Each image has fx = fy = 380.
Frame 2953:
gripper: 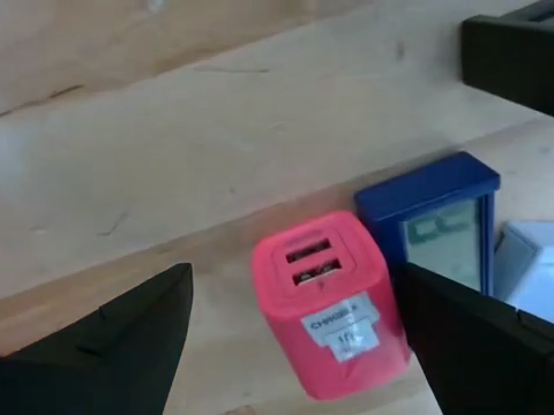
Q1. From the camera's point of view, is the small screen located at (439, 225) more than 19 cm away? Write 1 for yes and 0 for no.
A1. 0

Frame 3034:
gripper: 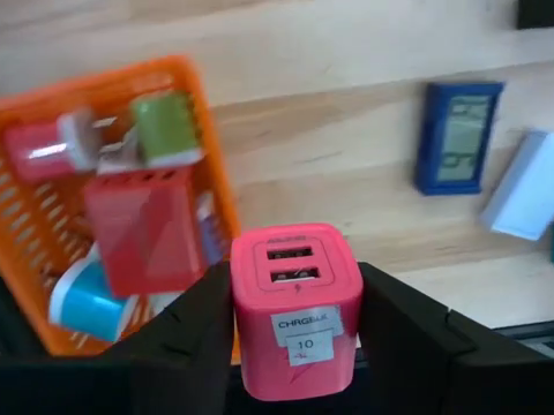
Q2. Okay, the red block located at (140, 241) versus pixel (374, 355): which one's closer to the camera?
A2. pixel (374, 355)

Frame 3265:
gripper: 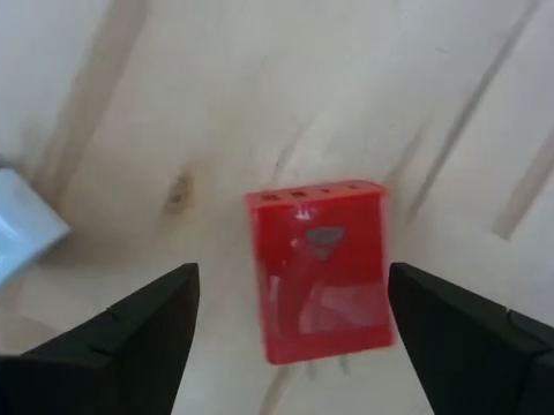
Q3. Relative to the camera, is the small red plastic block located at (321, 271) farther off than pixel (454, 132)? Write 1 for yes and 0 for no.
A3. 0

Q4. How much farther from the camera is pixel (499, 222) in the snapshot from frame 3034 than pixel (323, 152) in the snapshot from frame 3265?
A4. 8.7 cm

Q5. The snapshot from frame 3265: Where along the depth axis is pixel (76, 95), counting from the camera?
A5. ~11.8 cm

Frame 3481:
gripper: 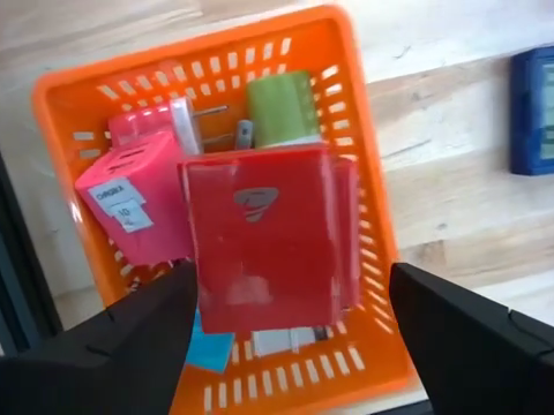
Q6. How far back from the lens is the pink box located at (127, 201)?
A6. ~12.1 cm

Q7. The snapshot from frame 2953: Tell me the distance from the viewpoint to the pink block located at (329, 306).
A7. ~8.3 cm

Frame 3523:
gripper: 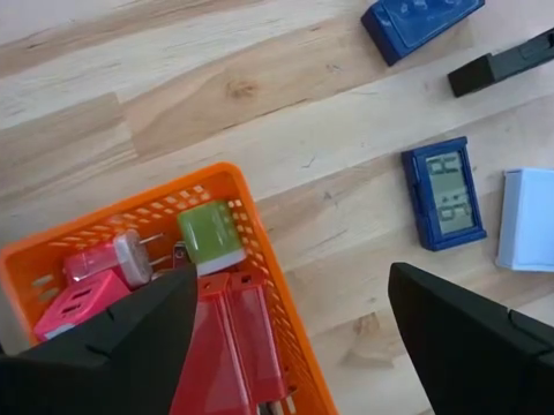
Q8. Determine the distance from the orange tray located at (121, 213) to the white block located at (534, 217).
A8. ~22.8 cm

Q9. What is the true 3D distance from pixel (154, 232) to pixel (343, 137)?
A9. ~11.9 cm

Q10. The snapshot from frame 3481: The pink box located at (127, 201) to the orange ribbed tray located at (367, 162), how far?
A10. ~8.3 cm

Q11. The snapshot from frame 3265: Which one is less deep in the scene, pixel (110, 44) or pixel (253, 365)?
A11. pixel (110, 44)

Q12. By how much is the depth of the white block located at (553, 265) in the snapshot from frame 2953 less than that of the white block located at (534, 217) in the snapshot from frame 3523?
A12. 10.7 cm

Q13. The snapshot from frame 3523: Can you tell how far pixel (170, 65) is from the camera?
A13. ~20.4 cm

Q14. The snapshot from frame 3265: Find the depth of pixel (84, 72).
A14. ~11.6 cm

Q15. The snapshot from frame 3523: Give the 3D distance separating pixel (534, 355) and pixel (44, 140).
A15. ~22.5 cm

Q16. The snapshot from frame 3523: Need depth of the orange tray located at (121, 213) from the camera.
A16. ~15.9 cm

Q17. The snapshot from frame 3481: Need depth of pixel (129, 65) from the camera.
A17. ~11.9 cm

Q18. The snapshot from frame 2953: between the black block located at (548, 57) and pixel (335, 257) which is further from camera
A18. pixel (335, 257)

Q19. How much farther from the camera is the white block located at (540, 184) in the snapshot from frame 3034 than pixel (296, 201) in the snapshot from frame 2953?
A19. 11.2 cm

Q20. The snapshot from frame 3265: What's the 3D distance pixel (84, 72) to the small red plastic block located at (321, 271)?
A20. ~9.7 cm

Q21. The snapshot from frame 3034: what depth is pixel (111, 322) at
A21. ~16.3 cm

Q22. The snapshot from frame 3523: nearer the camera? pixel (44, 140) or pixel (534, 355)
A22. pixel (534, 355)

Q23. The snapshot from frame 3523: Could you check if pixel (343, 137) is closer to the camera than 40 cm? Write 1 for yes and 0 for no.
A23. 1

